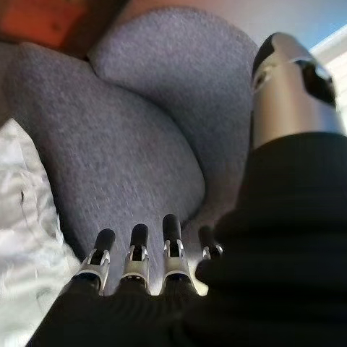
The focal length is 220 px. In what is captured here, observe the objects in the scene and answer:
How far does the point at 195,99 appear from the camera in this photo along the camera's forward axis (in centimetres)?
76.0

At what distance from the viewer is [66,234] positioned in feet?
1.115

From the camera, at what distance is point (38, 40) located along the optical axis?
96.0 cm

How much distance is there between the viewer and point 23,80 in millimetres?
391

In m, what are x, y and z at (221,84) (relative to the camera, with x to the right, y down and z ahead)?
(0.148, -0.282, 0.729)

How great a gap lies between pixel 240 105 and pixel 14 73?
0.605m

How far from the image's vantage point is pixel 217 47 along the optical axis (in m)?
0.672

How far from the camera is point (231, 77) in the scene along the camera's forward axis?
0.717 m

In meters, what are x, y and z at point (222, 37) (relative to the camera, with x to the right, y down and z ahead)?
(0.136, -0.387, 0.655)

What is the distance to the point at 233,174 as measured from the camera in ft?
1.996

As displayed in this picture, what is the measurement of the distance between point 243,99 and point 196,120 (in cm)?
15.6

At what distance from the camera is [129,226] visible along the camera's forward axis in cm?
35.0

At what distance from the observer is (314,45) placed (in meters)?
0.800

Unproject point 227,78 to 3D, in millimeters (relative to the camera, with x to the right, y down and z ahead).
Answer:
(165, -295, 720)
